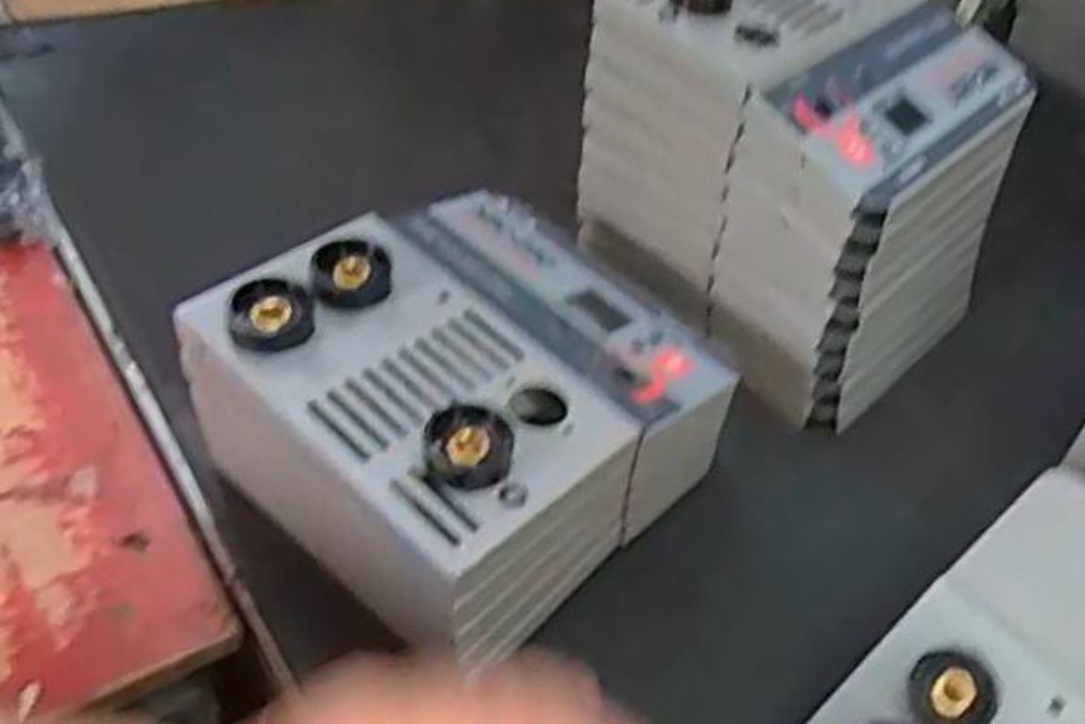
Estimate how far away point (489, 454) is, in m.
0.37
